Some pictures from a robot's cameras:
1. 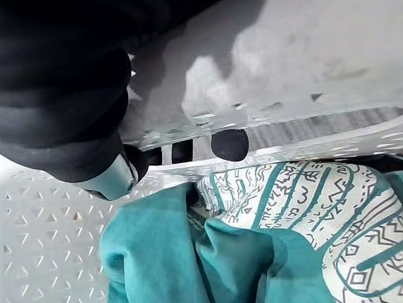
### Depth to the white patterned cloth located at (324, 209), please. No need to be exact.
~0.14 meters

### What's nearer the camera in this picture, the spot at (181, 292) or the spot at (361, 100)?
the spot at (361, 100)

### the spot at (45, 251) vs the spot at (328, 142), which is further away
the spot at (45, 251)

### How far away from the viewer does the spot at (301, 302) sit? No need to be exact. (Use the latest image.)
~0.13 meters

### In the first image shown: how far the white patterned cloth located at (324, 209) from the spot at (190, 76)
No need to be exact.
~0.11 meters

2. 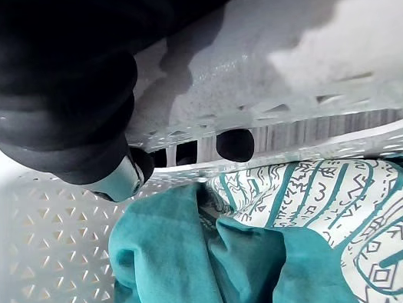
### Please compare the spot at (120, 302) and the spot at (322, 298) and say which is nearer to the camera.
the spot at (322, 298)

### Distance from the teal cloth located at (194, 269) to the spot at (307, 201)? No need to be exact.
~0.08 meters

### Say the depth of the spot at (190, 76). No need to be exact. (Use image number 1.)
~0.06 meters

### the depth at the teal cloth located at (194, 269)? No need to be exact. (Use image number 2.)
~0.14 meters

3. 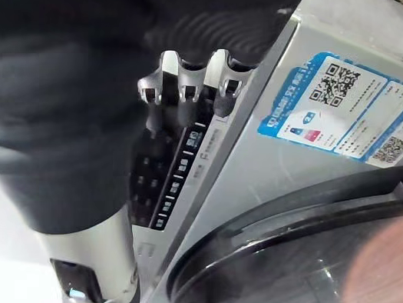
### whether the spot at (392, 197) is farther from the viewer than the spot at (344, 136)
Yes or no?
yes

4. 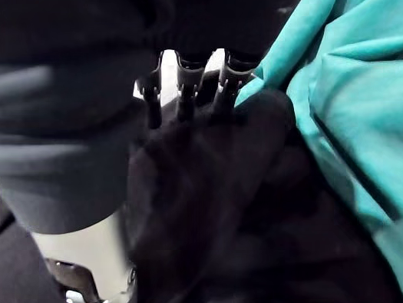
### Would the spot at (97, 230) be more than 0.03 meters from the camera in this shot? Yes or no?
yes

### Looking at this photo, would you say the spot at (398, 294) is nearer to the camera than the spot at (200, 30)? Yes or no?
no

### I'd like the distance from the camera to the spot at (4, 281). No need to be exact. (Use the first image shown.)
~0.13 meters

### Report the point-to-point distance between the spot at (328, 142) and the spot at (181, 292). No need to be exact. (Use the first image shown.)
~0.11 meters

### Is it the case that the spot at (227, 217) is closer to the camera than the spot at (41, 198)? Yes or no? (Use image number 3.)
no

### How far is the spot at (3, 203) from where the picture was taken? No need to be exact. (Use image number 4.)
~0.10 meters

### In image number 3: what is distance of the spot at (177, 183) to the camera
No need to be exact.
~0.21 meters

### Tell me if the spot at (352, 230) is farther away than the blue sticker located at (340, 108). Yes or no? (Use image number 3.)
yes

